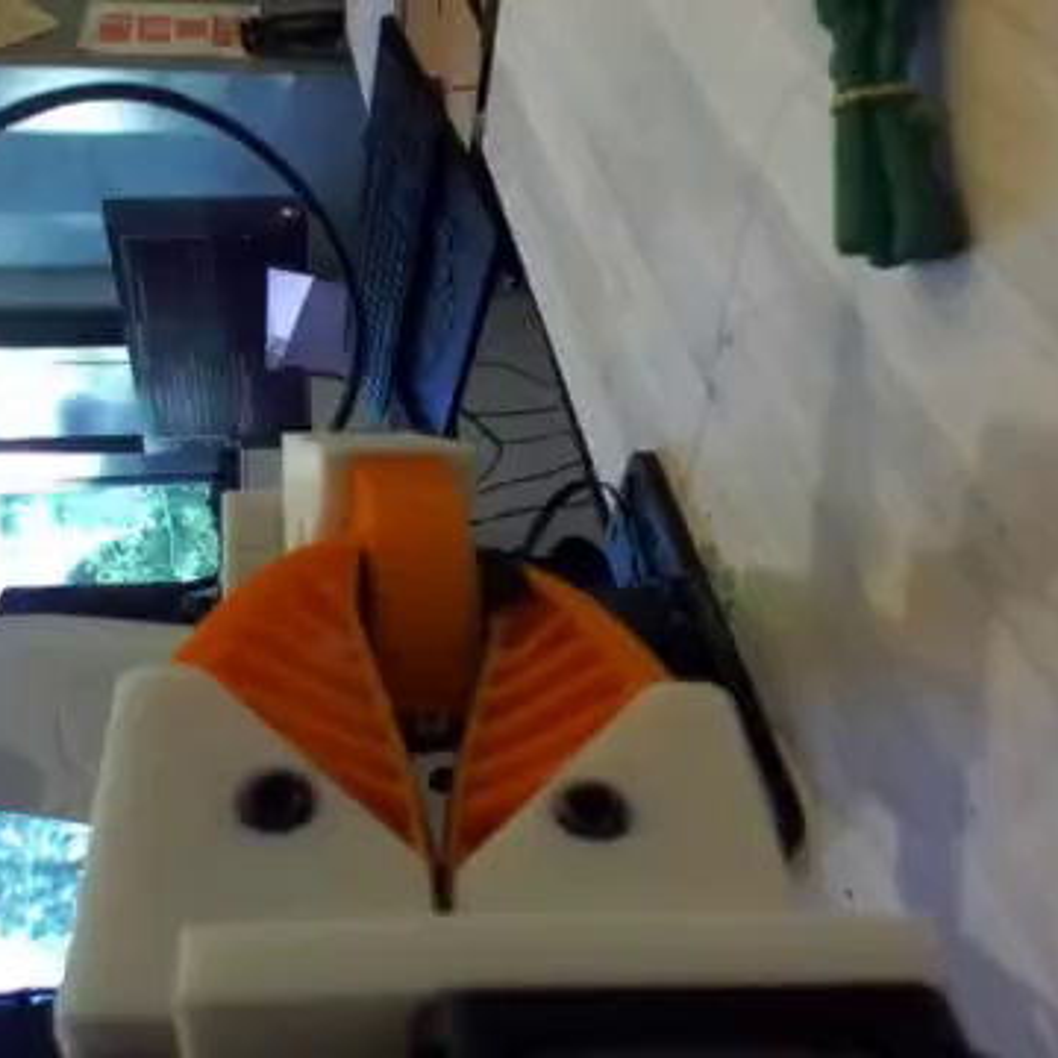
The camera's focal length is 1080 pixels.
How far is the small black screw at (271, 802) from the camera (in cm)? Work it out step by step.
Physical size ≈ 1.0 cm
Edge pixels: (236, 802), (315, 802)
Size in pixels = 315 - 236 = 79 px
Depth = focal length × physical size / size in pixels = 1080 × 1.0 / 79 = 13.7 cm
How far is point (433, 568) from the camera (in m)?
0.18
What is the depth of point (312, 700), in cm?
16.0
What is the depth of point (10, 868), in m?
2.76
